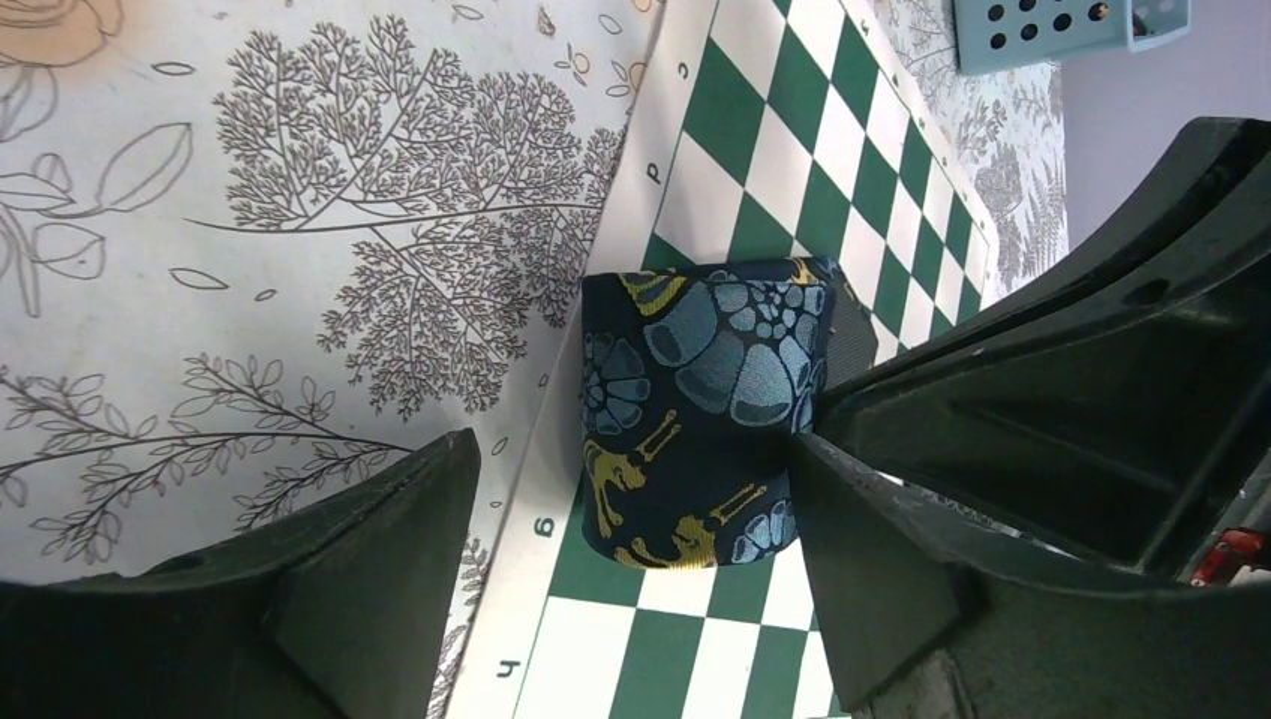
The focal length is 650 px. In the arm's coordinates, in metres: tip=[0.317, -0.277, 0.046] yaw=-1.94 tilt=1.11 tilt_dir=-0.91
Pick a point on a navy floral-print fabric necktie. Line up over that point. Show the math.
Navy floral-print fabric necktie: at (703, 336)
Spot straight below the gripper: (629, 447)
Gap right in the image ≈ 0.004 m
Gap up in the image ≈ 0.025 m
Image right, in the arm's axes = (cos(yaw), sin(yaw)) = (cos(-1.94), sin(-1.94)) = (-0.361, -0.933)
Image up, in the arm's axes = (-sin(yaw), cos(yaw)) = (0.933, -0.361)
Move = gap right × image right + gap up × image up = 0.004 × (-0.361, -0.933) + 0.025 × (0.933, -0.361) = (0.022, -0.013) m
New position = tip + move = (0.317, -0.277) + (0.022, -0.013) = (0.339, -0.290) m
Length of the move = √(0.022² + (-0.013)²) = 0.026 m
Already lined up (within 0.02 m)? 0.026 ≥ 0.02, so no
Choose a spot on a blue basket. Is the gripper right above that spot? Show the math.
Blue basket: at (1016, 33)
Spot straight below the gripper: (629, 447)
Gap right in the image ≈ 0.292 m
Gap up in the image ≈ 0.204 m
Image right, in the arm's axes = (cos(yaw), sin(yaw)) = (cos(-1.94), sin(-1.94)) = (-0.361, -0.933)
Image up, in the arm's axes = (-sin(yaw), cos(yaw)) = (0.933, -0.361)
Move = gap right × image right + gap up × image up = 0.292 × (-0.361, -0.933) + 0.204 × (0.933, -0.361) = (0.085, -0.346) m
New position = tip + move = (0.317, -0.277) + (0.085, -0.346) = (0.402, -0.623) m
Length of the move = √(0.085² + (-0.346)²) = 0.356 m
Lined up (within 0.02 m)? 0.356 ≥ 0.02, so no
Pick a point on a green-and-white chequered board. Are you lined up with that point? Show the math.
Green-and-white chequered board: at (792, 161)
Spot straight below the gripper: (629, 447)
Gap right in the image ≈ 0.119 m
Gap up in the image ≈ 0.101 m
Image right, in the arm's axes = (cos(yaw), sin(yaw)) = (cos(-1.94), sin(-1.94)) = (-0.361, -0.933)
Image up, in the arm's axes = (-sin(yaw), cos(yaw)) = (0.933, -0.361)
Move = gap right × image right + gap up × image up = 0.119 × (-0.361, -0.933) + 0.101 × (0.933, -0.361) = (0.051, -0.147) m
New position = tip + move = (0.317, -0.277) + (0.051, -0.147) = (0.368, -0.424) m
Length of the move = √(0.051² + (-0.147)²) = 0.156 m
Lined up (within 0.02 m)? 0.156 ≥ 0.02, so no
